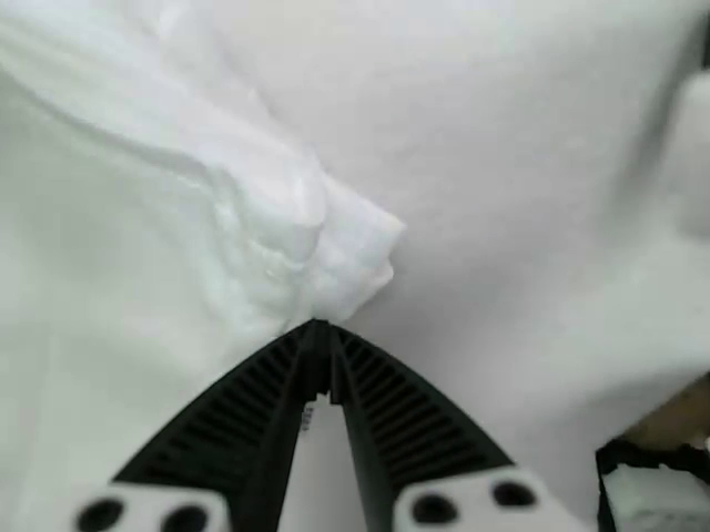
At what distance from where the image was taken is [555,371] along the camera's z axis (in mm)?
164

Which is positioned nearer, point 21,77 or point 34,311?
point 21,77

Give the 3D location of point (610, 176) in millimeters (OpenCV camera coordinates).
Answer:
(68, -23, 133)

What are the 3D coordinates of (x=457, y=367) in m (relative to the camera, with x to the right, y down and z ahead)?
(0.034, 0.033, 0.164)

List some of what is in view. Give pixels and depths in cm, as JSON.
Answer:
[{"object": "white shirt", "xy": [334, 261], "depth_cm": 13.8}]

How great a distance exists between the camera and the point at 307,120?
12.6 centimetres

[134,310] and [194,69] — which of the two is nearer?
[194,69]

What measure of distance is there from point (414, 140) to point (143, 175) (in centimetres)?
7.3

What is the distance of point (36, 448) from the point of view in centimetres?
18.4

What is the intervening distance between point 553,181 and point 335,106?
0.199 feet

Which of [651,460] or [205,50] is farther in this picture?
[651,460]

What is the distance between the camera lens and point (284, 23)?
11.6 centimetres

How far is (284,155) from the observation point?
0.424 feet

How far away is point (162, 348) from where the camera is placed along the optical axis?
0.162m

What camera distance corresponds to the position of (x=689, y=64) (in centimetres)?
11.9

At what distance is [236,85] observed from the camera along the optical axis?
124mm

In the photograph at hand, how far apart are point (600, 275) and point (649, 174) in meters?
0.031

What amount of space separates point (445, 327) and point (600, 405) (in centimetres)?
6.3
